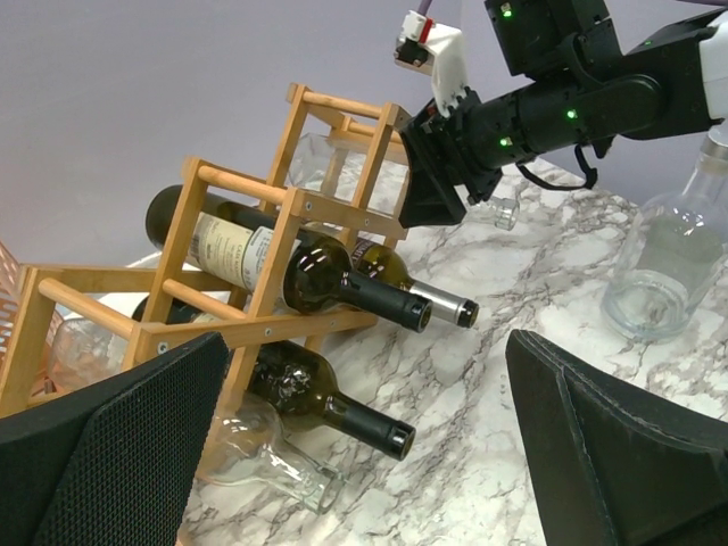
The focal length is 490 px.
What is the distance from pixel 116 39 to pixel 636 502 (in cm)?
64.1

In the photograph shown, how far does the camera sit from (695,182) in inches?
16.93

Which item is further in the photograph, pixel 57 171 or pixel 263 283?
pixel 57 171

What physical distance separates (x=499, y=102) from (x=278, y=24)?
392 mm

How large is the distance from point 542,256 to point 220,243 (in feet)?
1.36

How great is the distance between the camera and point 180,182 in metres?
0.69

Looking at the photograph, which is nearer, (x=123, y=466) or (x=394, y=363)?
(x=123, y=466)

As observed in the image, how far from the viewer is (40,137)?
1.824 feet

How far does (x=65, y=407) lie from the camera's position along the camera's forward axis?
0.09 metres

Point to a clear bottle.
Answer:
(670, 256)

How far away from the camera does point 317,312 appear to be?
1.426ft

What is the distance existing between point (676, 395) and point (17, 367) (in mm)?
579

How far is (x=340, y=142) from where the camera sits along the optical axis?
594 millimetres

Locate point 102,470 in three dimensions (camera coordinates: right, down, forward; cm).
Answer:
(-4.5, 3.4, 8.6)

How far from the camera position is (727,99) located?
278mm

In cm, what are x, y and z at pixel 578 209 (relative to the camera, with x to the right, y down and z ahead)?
(31.4, -9.2, 70.5)

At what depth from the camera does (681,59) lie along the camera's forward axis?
0.28 metres

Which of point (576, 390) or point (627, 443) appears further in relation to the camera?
point (576, 390)
